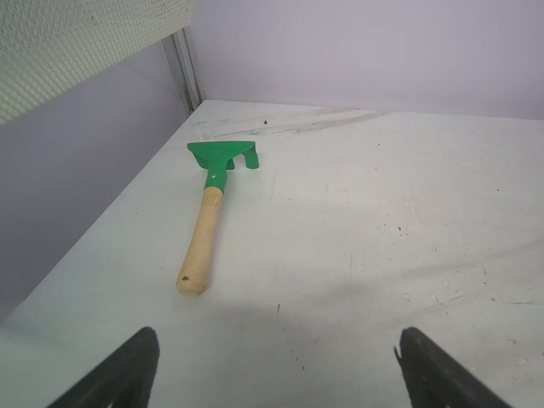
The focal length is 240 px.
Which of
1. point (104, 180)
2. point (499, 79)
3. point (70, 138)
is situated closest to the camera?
point (70, 138)

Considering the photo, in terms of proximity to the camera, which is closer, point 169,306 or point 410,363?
point 410,363

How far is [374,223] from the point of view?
22.0cm

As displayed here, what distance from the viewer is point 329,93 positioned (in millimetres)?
395

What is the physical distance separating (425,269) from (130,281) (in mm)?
235

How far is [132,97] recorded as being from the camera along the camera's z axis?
0.323 m

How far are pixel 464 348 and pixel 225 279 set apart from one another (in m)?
0.167

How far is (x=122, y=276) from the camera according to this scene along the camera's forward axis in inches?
8.16

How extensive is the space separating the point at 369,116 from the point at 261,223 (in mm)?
237

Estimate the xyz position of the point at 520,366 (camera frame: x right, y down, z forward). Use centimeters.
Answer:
(14.9, 9.1, 14.0)

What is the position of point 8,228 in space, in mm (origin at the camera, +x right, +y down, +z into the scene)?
(-217, 19, 212)

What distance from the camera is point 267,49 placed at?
15.36 inches

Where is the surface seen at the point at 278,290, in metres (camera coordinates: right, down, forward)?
(0.005, 0.061, 0.186)

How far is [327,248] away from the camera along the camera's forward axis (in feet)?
0.677

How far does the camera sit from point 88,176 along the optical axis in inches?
10.72

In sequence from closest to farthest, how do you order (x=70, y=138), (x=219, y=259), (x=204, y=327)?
(x=204, y=327), (x=219, y=259), (x=70, y=138)

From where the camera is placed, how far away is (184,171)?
0.969ft

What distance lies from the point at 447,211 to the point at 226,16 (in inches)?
15.83

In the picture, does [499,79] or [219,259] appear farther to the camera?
[499,79]

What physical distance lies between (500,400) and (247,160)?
0.248 metres

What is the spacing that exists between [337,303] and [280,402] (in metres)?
0.067

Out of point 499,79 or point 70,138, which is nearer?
point 70,138

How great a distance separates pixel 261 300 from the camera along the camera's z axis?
18.2 cm
